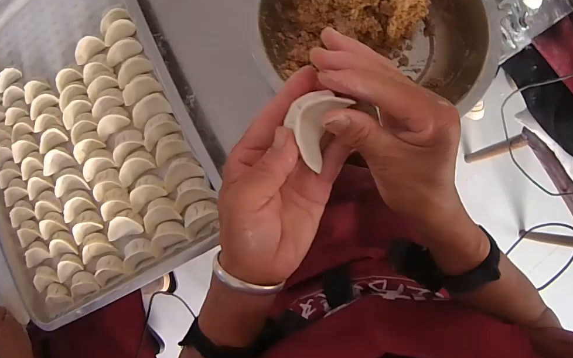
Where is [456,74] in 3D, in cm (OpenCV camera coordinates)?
(20.4, -12.1, 38.6)

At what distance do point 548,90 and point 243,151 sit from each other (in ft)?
1.861

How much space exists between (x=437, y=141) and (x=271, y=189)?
10.9cm

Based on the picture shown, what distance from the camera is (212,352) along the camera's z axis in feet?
0.936

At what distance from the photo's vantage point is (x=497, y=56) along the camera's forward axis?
0.337 m

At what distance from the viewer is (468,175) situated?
1.020 m

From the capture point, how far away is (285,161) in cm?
23.1

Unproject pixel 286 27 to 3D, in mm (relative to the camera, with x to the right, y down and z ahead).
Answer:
(-1, -189, 425)

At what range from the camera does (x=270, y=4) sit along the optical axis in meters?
0.386

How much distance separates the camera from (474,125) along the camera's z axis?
39.13 inches

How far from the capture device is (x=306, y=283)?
42.8 centimetres

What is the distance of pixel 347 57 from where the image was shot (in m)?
0.224

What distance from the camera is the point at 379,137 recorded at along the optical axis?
0.221 m

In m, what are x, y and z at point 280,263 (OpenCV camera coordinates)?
(-0.004, 0.061, 0.256)

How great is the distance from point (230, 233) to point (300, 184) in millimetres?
63
